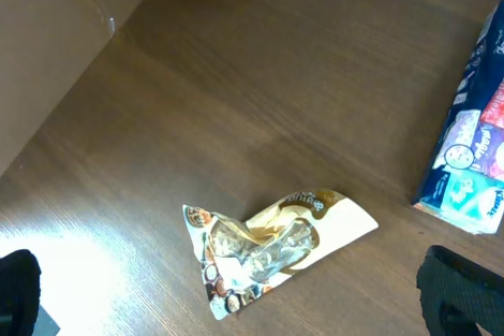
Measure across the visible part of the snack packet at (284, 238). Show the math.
Physical size ≈ 19.8 cm
Endpoints: (200, 263), (368, 215)
Apparent size = sqrt((368 - 200)^2 + (263 - 215)^2) = 175 px
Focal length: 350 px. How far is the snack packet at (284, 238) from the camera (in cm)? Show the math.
Depth = focal length * physical size / apparent size = 350 * 19.8 / 175 = 39.6 cm
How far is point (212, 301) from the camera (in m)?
0.410
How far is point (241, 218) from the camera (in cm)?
45.2
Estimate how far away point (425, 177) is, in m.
0.380
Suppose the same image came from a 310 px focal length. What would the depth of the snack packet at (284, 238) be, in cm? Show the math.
Depth = focal length * physical size / apparent size = 310 * 19.8 / 175 = 35.1 cm
